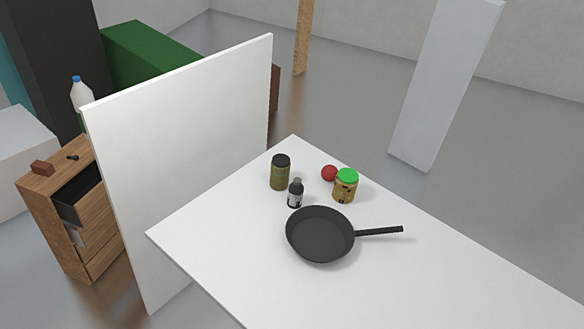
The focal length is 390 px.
* **real distance the bottle at (295, 193) to the jar at (279, 172):** 0.10 metres
* **the pan at (325, 233) ↔ the surface at (332, 250) distance:** 0.07 metres
* **depth to the jar at (279, 172):** 1.42 metres
* **the pan at (325, 233) depth estimate:** 1.37 metres
* **the bottle at (295, 193) distance from lens:** 1.38 metres
* **Distance (the surface at (290, 234), the surface at (270, 181)):** 0.25 metres
* **the surface at (332, 250) z distance from camera:** 1.32 metres
* **the surface at (17, 33) vs the surface at (270, 181) farther:** the surface at (17, 33)
